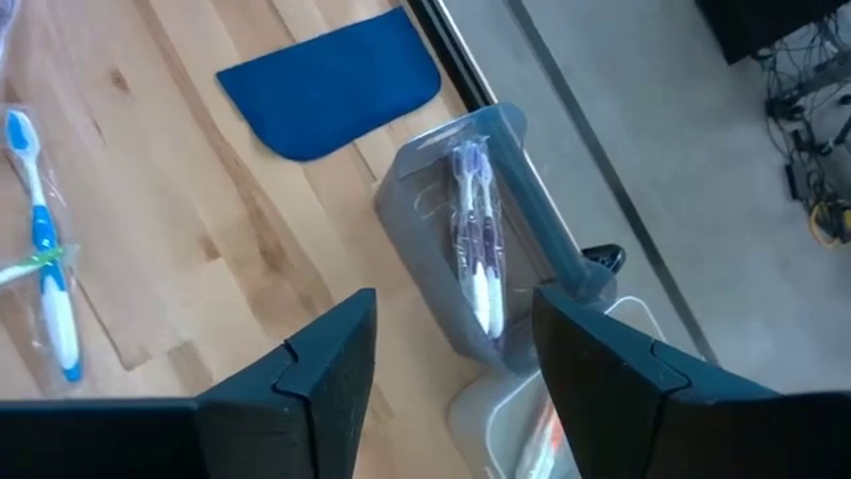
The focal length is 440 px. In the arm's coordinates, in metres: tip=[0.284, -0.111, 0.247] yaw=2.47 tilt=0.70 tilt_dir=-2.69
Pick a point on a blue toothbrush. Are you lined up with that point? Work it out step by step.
Blue toothbrush: pixel (56, 309)
Spot straight below the gripper: (324, 337)
Gap right in the image ~ -0.173 m
Gap up in the image ~ 0.014 m
Image right, in the arm's axes = (cos(yaw), sin(yaw)) = (cos(2.47), sin(2.47)) = (-0.783, 0.622)
Image up, in the arm's axes = (-sin(yaw), cos(yaw)) = (-0.622, -0.783)
Move = gap right * image right + gap up * image up = -0.173 * (-0.783, 0.622) + 0.014 * (-0.622, -0.783) = (0.127, -0.119) m
Target = tip + move = (0.284, -0.111) + (0.127, -0.119) = (0.411, -0.230) m
Length of the move = sqrt(0.127**2 + (-0.119)**2) = 0.174 m
Lined up (within 0.02 m)? 0.174 >= 0.02, so no
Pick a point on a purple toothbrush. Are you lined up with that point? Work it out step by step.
Purple toothbrush: pixel (474, 246)
Spot straight below the gripper: (324, 337)
Gap right in the image ~ 0.119 m
Gap up in the image ~ 0.077 m
Image right, in the arm's axes = (cos(yaw), sin(yaw)) = (cos(2.47), sin(2.47)) = (-0.783, 0.622)
Image up, in the arm's axes = (-sin(yaw), cos(yaw)) = (-0.622, -0.783)
Move = gap right * image right + gap up * image up = 0.119 * (-0.783, 0.622) + 0.077 * (-0.622, -0.783) = (-0.141, 0.014) m
Target = tip + move = (0.284, -0.111) + (-0.141, 0.014) = (0.143, -0.097) m
Length of the move = sqrt((-0.141)**2 + 0.014**2) = 0.142 m
Lined up (within 0.02 m)? 0.142 >= 0.02, so no
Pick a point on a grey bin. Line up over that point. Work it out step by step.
Grey bin: pixel (439, 212)
Spot straight below the gripper: (324, 337)
Gap right in the image ~ 0.099 m
Gap up in the image ~ 0.115 m
Image right, in the arm's axes = (cos(yaw), sin(yaw)) = (cos(2.47), sin(2.47)) = (-0.783, 0.622)
Image up, in the arm's axes = (-sin(yaw), cos(yaw)) = (-0.622, -0.783)
Move = gap right * image right + gap up * image up = 0.099 * (-0.783, 0.622) + 0.115 * (-0.622, -0.783) = (-0.149, -0.028) m
Target = tip + move = (0.284, -0.111) + (-0.149, -0.028) = (0.135, -0.139) m
Length of the move = sqrt((-0.149)**2 + (-0.028)**2) = 0.152 m
Lined up before moving (within 0.02 m)? 0.152 >= 0.02, so no
